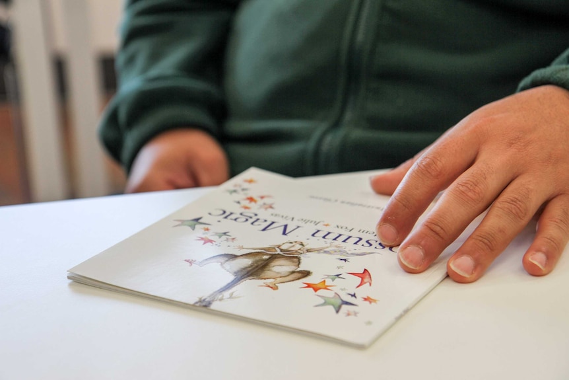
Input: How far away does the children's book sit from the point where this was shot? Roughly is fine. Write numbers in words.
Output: twenty-one inches
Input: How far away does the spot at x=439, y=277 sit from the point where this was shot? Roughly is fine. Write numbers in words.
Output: twenty inches
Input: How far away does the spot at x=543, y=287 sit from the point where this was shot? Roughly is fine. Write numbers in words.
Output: nineteen inches
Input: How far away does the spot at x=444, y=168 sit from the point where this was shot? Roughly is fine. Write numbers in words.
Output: twenty-two inches
